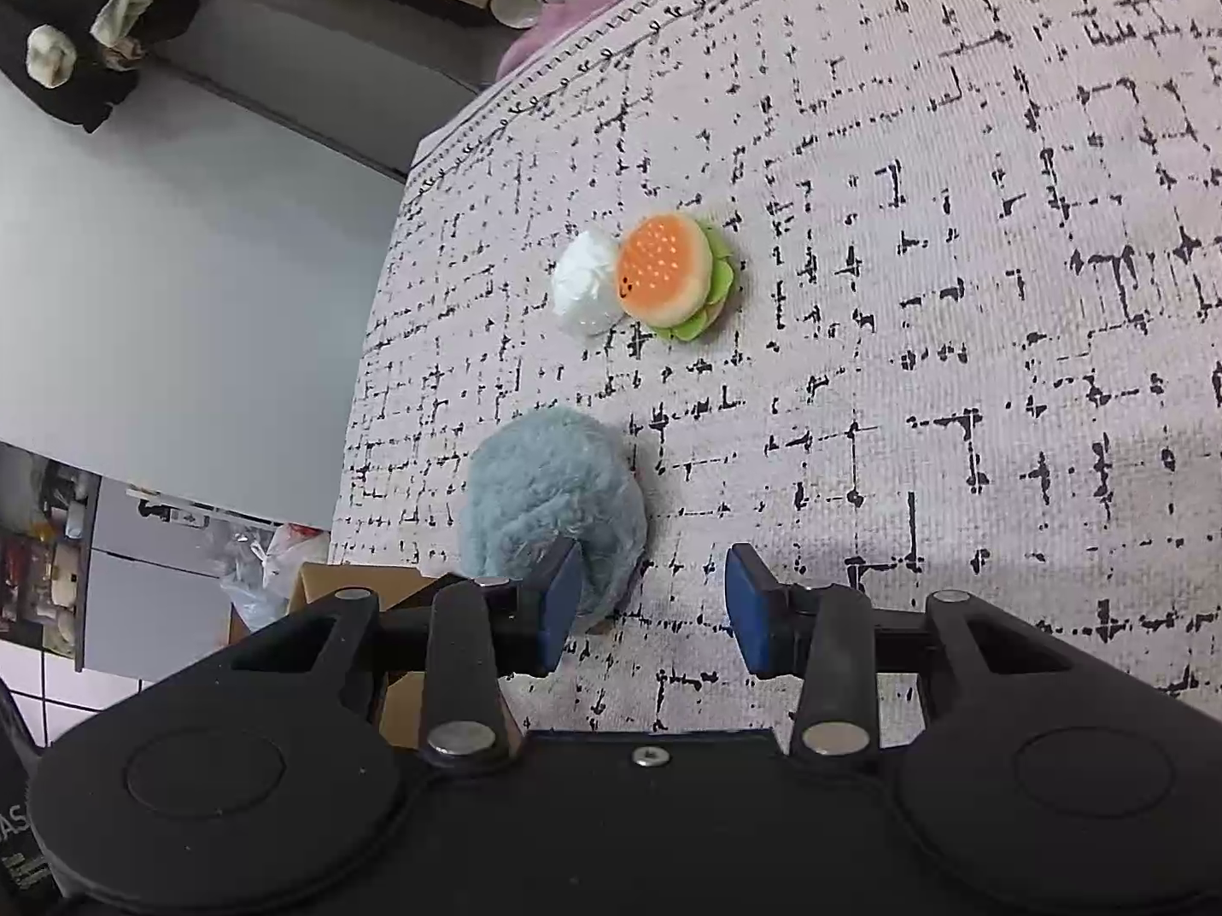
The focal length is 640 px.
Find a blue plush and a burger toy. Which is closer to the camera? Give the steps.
Blue plush: at (551, 496), depth ≈ 22.1 cm
Burger toy: at (669, 273), depth ≈ 25.1 cm
Comparison: 22.1 < 25.1
Answer: blue plush
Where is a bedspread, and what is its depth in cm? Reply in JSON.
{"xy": [1017, 264], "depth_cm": 17.3}
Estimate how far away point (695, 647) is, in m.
0.218
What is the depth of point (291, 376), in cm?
130.8
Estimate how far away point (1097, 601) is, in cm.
13.3
